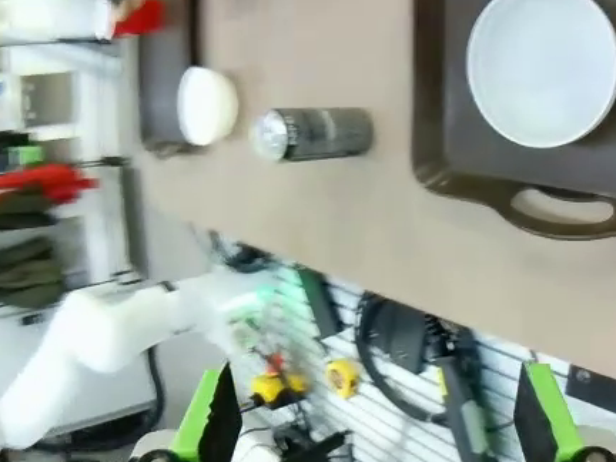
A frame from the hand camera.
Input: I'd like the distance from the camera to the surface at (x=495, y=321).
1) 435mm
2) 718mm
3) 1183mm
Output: 1
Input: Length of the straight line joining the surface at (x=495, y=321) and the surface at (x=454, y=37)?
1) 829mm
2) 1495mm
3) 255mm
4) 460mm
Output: 3
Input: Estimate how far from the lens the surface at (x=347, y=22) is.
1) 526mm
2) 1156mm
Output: 1
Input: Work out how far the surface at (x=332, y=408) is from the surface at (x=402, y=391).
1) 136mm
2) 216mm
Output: 2
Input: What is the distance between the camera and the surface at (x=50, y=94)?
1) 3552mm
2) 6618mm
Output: 1
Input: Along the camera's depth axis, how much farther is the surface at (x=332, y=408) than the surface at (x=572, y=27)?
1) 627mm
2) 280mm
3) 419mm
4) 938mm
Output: 1
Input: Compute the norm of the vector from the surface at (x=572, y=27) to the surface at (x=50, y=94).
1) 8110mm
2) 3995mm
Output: 2
